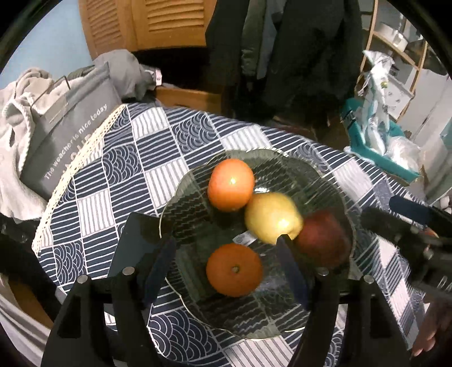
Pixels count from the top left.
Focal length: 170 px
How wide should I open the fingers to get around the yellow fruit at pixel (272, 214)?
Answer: about 0.07 meters
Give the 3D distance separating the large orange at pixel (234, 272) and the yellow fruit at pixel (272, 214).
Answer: about 0.07 meters
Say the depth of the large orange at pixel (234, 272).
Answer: about 0.16 meters
